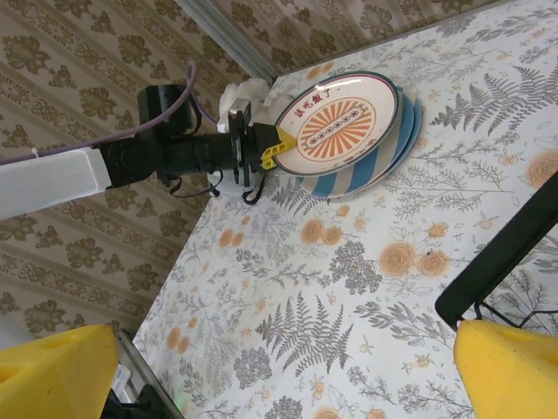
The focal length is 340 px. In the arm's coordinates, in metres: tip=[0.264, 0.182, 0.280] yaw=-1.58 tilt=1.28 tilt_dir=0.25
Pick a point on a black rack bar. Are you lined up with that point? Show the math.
Black rack bar: at (497, 262)
Spot straight below the gripper: below the image
Gap right in the image ≈ 0.042 m
Gap up in the image ≈ 0.108 m
Image right, in the arm's axes = (cos(yaw), sin(yaw)) = (cos(-1.58), sin(-1.58)) = (-0.009, -1.000)
Image up, in the arm's axes = (-sin(yaw), cos(yaw)) = (1.000, -0.009)
Move = gap right × image right + gap up × image up = 0.042 × (-0.009, -1.000) + 0.108 × (1.000, -0.009) = (0.108, -0.043) m
Goal = tip + move = (0.264, 0.182) + (0.108, -0.043) = (0.372, 0.139) m
Distance to move = √(0.108² + (-0.043)²) = 0.116 m
Lined up (within 0.02 m)? 0.116 ≥ 0.02, so no
